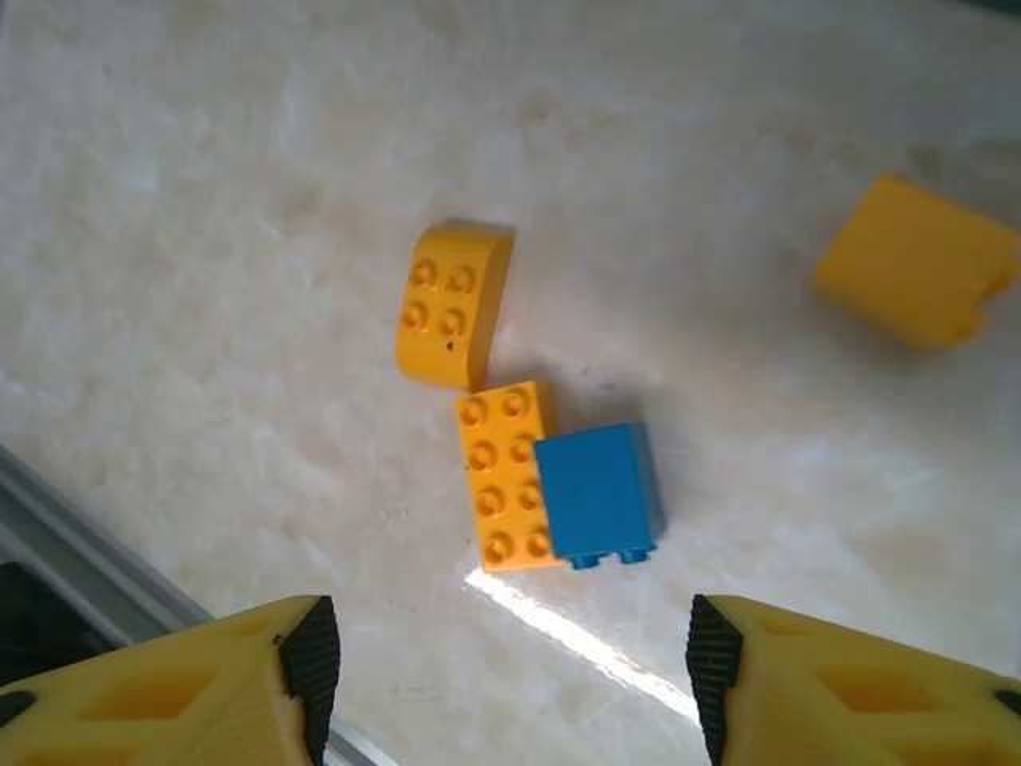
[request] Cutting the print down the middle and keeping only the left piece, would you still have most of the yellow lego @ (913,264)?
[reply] no
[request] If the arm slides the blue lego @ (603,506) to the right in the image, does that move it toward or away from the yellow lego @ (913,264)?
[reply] toward
